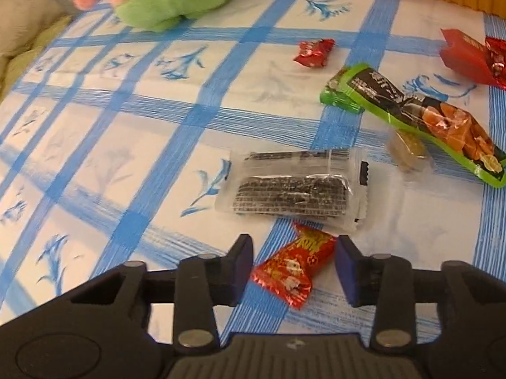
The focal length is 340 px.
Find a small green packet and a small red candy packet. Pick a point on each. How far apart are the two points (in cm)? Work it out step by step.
Small green packet: pixel (445, 125), depth ≈ 17.6 cm
Small red candy packet: pixel (287, 274), depth ≈ 16.3 cm
Offset across the image ≈ 11.8 cm
Depth offset = 17.6 − 16.3 = 1.3 cm
Distance = √(offset across the image² + depth offset²) = √(11.8² + 1.3²) = 11.9 cm
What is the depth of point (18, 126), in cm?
36.3
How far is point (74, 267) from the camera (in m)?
0.21
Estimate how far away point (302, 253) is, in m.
0.17
